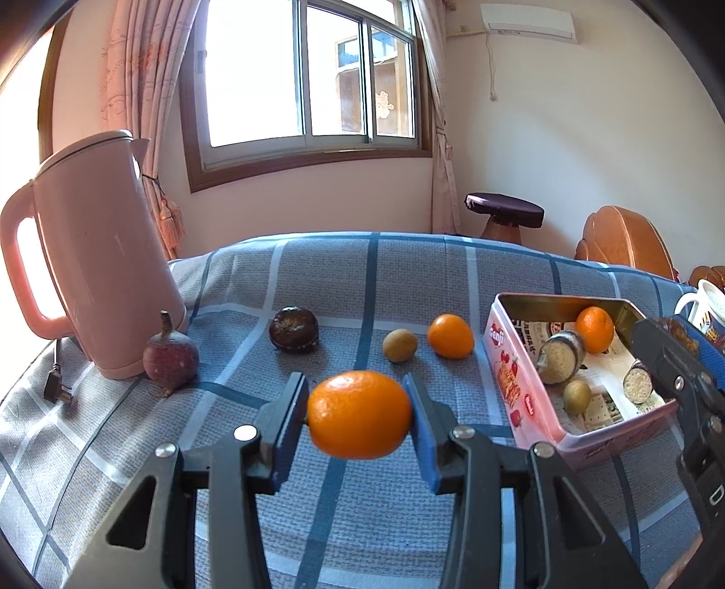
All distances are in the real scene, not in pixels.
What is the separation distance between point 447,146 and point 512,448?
240.7 cm

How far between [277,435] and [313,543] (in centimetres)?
9.1

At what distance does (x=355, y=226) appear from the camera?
1.571m

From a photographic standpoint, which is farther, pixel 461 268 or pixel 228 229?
pixel 228 229

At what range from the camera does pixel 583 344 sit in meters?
0.172

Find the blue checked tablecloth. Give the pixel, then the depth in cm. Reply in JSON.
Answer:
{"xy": [362, 281], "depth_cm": 27.8}

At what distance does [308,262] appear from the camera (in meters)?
0.290

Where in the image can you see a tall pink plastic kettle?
[99,254]

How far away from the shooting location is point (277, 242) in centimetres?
31.2

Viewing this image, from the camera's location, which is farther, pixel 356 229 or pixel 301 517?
pixel 356 229

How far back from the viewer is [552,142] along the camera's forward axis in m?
1.497

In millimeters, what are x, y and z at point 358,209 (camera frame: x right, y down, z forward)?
(24, -587, 1541)

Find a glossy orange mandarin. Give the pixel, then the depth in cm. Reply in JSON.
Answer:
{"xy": [359, 413], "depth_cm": 8.7}

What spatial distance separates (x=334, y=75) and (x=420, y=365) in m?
1.659

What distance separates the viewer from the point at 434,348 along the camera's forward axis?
22.3 centimetres

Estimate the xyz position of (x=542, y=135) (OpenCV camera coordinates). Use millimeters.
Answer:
(1527, -1418, 1520)

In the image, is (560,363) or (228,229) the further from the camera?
(228,229)

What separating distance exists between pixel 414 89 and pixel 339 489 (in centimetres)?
235.9

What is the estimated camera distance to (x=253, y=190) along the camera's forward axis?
100.9 centimetres

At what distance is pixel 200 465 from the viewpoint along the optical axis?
2.53 inches
